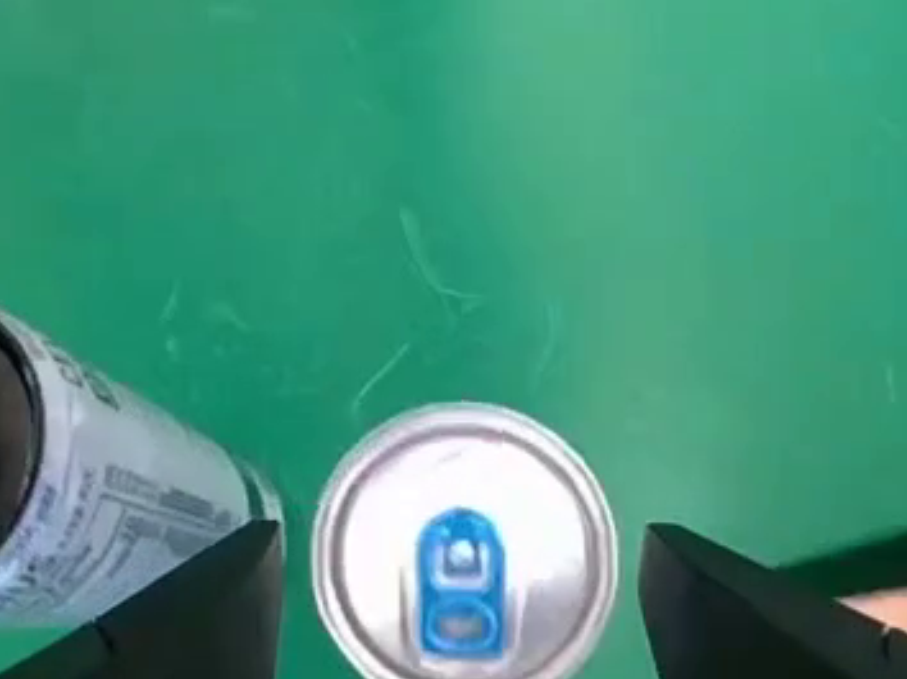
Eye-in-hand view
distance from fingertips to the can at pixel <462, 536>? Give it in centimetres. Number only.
2.6
